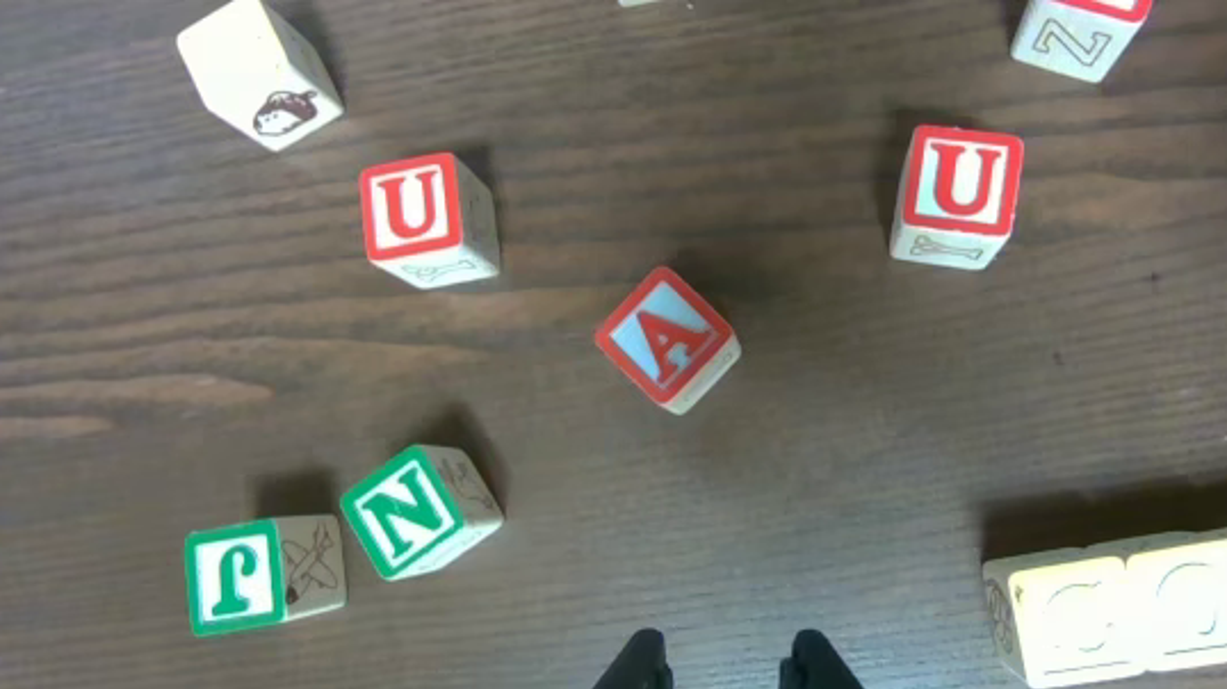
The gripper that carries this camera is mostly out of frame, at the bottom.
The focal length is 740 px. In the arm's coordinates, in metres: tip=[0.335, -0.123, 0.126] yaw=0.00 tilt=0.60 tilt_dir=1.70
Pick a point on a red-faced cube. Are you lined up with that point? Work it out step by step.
Red-faced cube: pixel (664, 338)
Where the gripper would land if lowered vertically: (752, 580)
Gap right in the image ≈ -0.024 m
Gap up in the image ≈ 0.069 m
Image right, in the arm's axes = (cos(yaw), sin(yaw)) = (cos(0.00), sin(0.00)) = (1.000, 0.000)
Image up, in the arm's axes = (-sin(yaw), cos(yaw)) = (0.000, 1.000)
Move = gap right × image right + gap up × image up = -0.024 × (1.000, 0.000) + 0.069 × (0.000, 1.000) = (-0.024, 0.069) m
Target = tip + move = (0.335, -0.123) + (-0.024, 0.069) = (0.311, -0.054) m
Distance to move = √((-0.024)² + 0.069²) = 0.073 m
Lined up (within 0.02 m)? 0.073 ≥ 0.02, so no
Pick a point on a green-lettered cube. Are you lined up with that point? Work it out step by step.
Green-lettered cube: pixel (423, 512)
Where the gripper would land if lowered vertically: (752, 580)
Gap right in the image ≈ -0.093 m
Gap up in the image ≈ 0.020 m
Image right, in the arm's axes = (cos(yaw), sin(yaw)) = (cos(0.00), sin(0.00)) = (1.000, 0.000)
Image up, in the arm's axes = (-sin(yaw), cos(yaw)) = (0.000, 1.000)
Move = gap right × image right + gap up × image up = -0.093 × (1.000, 0.000) + 0.020 × (0.000, 1.000) = (-0.093, 0.020) m
Target = tip + move = (0.335, -0.123) + (-0.093, 0.020) = (0.242, -0.103) m
Distance to move = √((-0.093)² + 0.020²) = 0.095 m
Lined up (within 0.02 m)? 0.095 ≥ 0.02, so no
